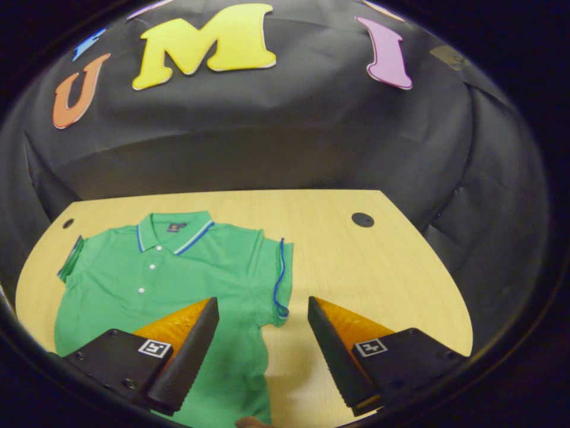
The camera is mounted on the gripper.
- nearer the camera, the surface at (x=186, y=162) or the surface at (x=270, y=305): The surface at (x=270, y=305)
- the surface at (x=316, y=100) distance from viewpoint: 353mm
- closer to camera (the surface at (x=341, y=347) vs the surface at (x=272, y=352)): The surface at (x=341, y=347)
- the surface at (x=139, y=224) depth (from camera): 331mm
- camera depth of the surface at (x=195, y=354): 67mm
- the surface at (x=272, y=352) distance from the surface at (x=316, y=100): 509mm
